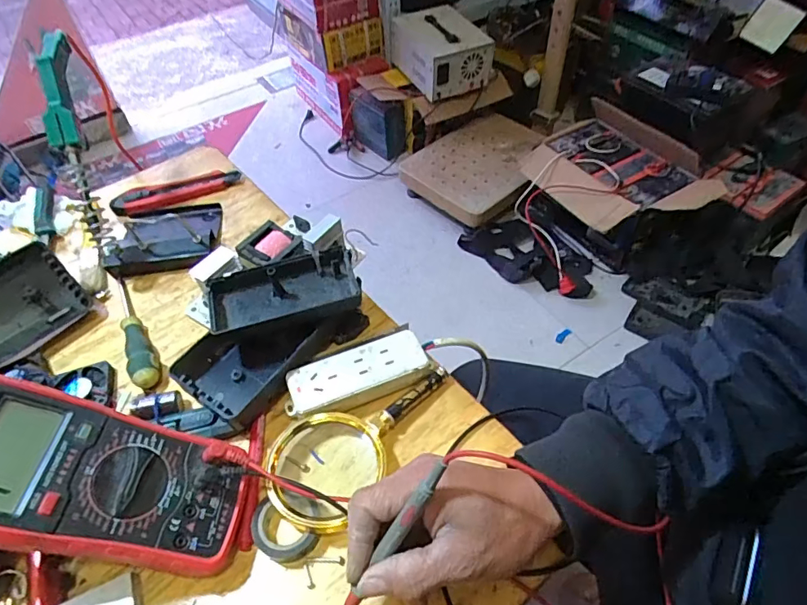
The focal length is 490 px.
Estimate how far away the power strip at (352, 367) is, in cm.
42.7
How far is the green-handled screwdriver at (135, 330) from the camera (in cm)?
48.0
